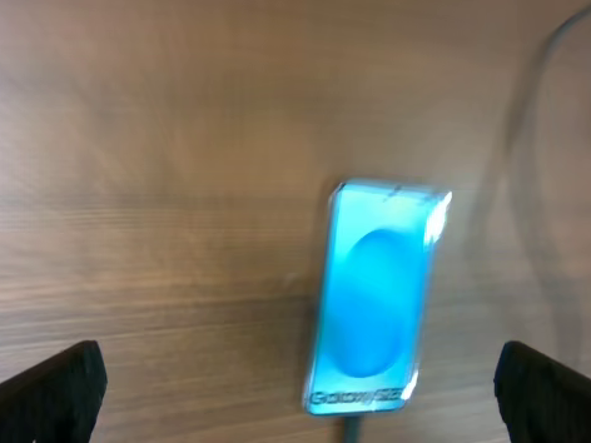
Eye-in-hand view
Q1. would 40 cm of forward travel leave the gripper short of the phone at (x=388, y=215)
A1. No

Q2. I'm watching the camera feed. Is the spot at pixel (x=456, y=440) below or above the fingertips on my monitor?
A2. In the image, the spot at pixel (x=456, y=440) is below the fingertips.

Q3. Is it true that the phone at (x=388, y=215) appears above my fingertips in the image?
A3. Yes.

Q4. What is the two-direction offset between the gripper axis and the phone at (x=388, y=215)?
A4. In the gripper's frame, pointing the fingers straight at the phone at (x=388, y=215) calls for a shift of 5.1 cm to the right and 3.5 cm down.

